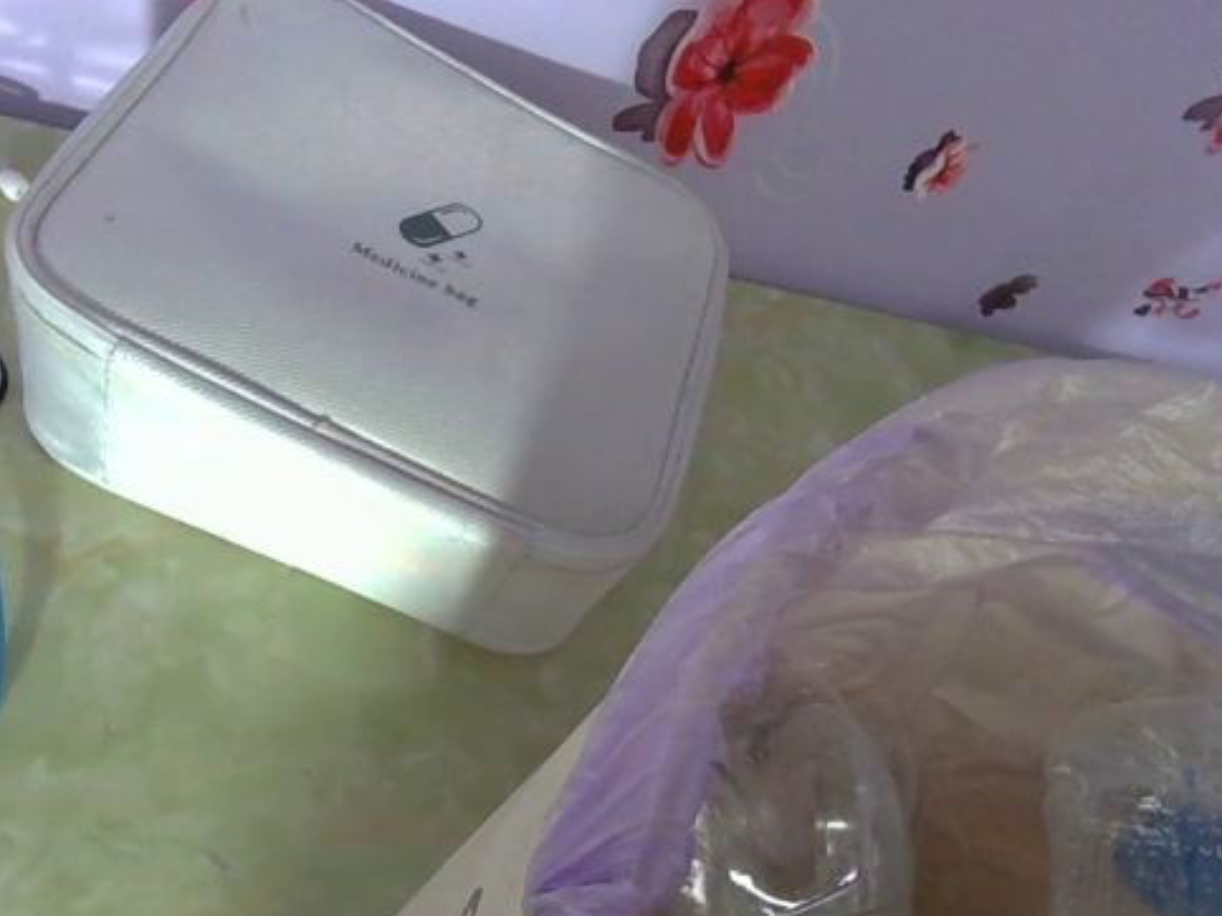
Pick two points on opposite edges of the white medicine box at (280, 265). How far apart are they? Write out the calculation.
Real size ≈ 25.8 cm
Opposite edges: (46, 166), (692, 439)
Size in pixels = √((692 − 46)² + (439 − 166)²) = 701 px
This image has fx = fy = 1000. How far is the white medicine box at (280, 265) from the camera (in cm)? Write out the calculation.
Depth = focal length × real size / size in pixels = 1000 × 25.8 / 701 = 36.8 cm
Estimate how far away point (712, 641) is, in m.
0.106
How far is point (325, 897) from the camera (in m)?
0.365
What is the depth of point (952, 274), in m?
0.665
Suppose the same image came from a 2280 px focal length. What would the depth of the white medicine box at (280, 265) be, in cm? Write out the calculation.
Depth = focal length × real size / size in pixels = 2280 × 25.8 / 701 = 83.9 cm
